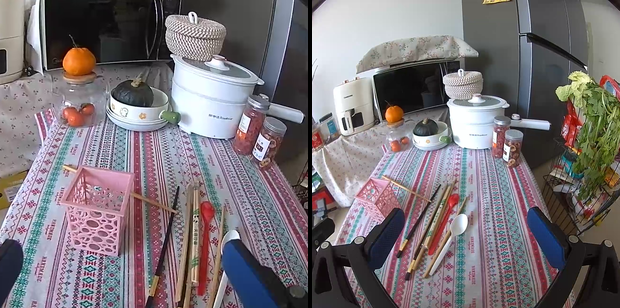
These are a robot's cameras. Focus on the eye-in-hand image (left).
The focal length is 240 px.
**Question:** What's the grasp width for the pink basket @ (99, 215) in centimetres? Return JSON.
**Answer:** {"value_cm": 7.5}

**Question:** How far does the pink basket @ (99, 215) extend at its longest in centimetres? Return JSON.
**Answer:** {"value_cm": 11.7}

**Question:** Estimate depth: the red spoon @ (205, 240). Answer in centimetres. Return JSON.
**Answer:** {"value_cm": 35.4}

